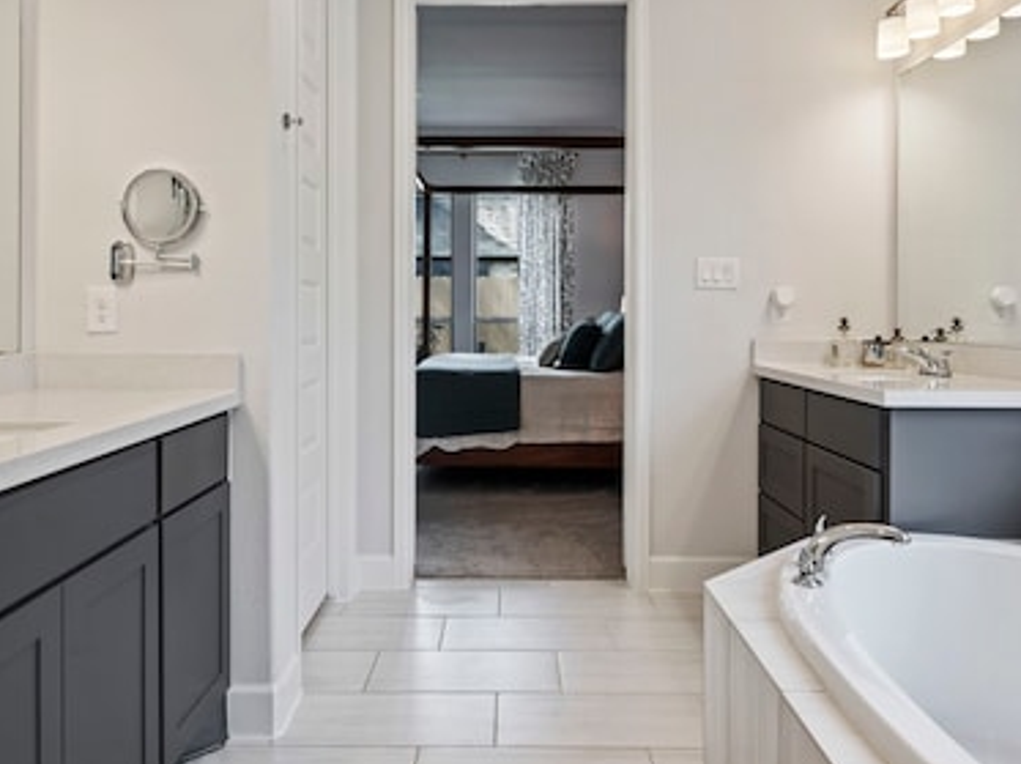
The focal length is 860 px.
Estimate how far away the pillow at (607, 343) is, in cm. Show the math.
Edges: (613, 314), (611, 372)
Physical span ≈ 35.6 cm
Apparent span = √((613 − 611)² + (372 − 314)²) = 58 px
Distance from the camera = focal length × physical span / apparent span = 860 × 35.6 / 58 = 527.9 cm
